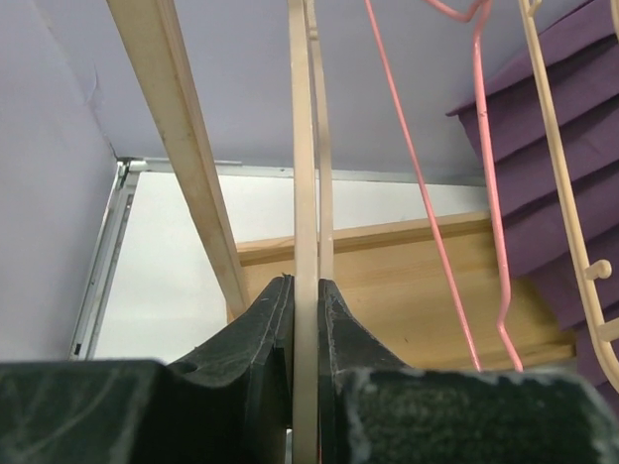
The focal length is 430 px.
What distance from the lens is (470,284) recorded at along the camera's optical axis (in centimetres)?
65.1

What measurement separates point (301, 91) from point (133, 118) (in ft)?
2.00

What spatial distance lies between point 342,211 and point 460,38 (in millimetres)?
308

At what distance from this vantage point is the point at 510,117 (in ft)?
1.83

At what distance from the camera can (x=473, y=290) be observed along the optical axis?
646mm

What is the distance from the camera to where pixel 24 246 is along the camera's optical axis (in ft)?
1.65

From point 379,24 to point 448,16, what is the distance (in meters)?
0.08

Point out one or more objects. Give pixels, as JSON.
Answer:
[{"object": "wooden hanger", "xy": [303, 144]}, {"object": "pink wire hanger", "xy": [412, 144]}]

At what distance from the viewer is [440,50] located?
55.6 centimetres

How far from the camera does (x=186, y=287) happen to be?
0.63m

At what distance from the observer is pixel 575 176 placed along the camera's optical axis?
0.47 metres

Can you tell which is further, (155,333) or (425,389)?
(155,333)

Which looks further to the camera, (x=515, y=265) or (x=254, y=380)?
(x=515, y=265)

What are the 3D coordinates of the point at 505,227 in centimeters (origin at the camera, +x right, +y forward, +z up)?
(27.9, 60.2, 0.6)

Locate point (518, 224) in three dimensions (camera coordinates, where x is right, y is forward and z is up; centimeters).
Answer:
(28.5, 57.6, 1.0)

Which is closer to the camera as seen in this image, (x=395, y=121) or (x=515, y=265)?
(x=515, y=265)

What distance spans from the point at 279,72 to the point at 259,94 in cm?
5.1

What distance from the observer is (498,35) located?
0.52 m
